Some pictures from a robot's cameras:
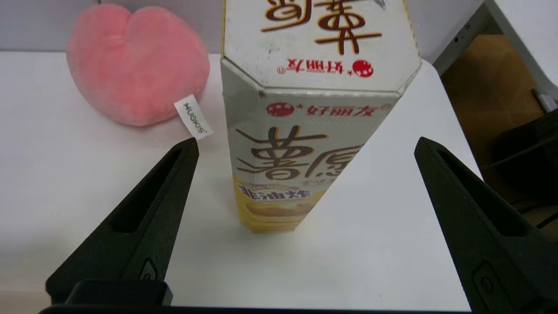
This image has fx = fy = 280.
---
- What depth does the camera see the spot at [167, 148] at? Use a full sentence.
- The photo places the spot at [167, 148] at a depth of 29.2 centimeters.
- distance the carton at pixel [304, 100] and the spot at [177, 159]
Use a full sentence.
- The segment joining the carton at pixel [304, 100] and the spot at [177, 159] has a length of 5.3 centimeters.
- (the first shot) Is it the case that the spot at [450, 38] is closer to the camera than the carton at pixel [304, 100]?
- No.
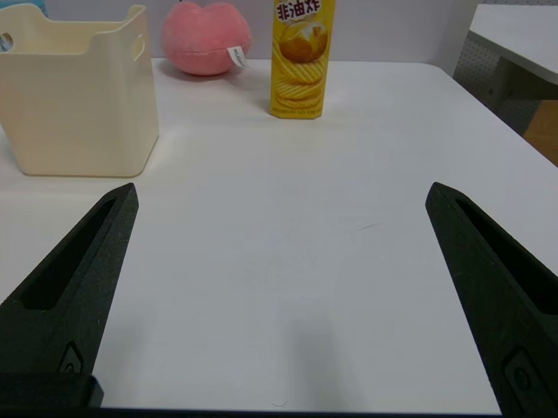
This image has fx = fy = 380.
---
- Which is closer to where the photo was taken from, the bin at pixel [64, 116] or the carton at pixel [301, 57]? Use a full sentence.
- Between the bin at pixel [64, 116] and the carton at pixel [301, 57], the one closer to the camera is the bin.
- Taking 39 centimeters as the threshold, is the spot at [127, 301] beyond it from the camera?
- No.
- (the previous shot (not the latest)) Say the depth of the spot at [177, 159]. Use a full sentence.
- The spot at [177, 159] has a depth from the camera of 10.2 centimeters.
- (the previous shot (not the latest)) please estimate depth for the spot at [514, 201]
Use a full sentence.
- Seen from the camera, the spot at [514, 201] lies at a depth of 118.0 centimeters.
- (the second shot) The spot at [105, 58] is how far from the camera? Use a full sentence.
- In camera coordinates, the spot at [105, 58] has a depth of 25.6 centimeters.
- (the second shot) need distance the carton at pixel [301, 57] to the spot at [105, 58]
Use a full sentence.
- The segment joining the carton at pixel [301, 57] and the spot at [105, 58] has a length of 20.5 centimeters.
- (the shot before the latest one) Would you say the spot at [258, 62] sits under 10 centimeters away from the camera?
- Yes.
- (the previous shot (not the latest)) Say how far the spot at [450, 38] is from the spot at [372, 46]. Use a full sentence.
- The distance separating the spot at [450, 38] and the spot at [372, 46] is roughly 38.0 centimeters.
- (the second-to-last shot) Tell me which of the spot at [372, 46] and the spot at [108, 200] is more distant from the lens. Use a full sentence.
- Of the spot at [372, 46] and the spot at [108, 200], the one sitting further away is the spot at [108, 200].
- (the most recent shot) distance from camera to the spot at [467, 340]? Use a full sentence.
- The spot at [467, 340] lies at roughly 22.0 centimeters from the camera.
